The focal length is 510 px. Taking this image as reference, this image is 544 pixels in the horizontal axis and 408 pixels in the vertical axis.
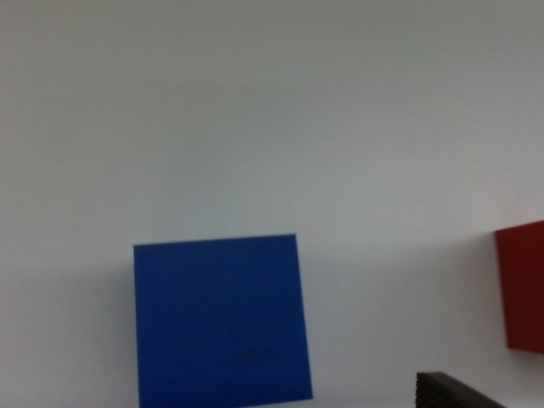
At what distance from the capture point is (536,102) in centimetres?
21.8

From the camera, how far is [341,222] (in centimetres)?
21.1

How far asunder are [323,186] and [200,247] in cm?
7.9

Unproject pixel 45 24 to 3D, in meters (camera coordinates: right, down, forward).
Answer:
(-0.094, -0.075, 0.212)

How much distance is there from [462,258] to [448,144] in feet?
0.155

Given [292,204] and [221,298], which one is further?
[292,204]

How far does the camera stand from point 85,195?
0.680ft

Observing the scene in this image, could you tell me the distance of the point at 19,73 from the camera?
21.0cm

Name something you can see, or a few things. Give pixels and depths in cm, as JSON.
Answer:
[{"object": "blue cube", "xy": [219, 320], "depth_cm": 14.8}]

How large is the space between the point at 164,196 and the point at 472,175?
0.415ft

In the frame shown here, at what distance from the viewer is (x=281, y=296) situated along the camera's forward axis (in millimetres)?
150

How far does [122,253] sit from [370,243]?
0.100 metres

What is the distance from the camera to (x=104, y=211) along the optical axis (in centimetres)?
20.7

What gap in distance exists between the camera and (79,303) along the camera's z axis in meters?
0.203

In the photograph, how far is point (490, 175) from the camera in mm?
214

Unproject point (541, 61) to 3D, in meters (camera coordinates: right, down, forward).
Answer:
(0.113, -0.060, 0.220)

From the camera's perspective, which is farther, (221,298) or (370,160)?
(370,160)
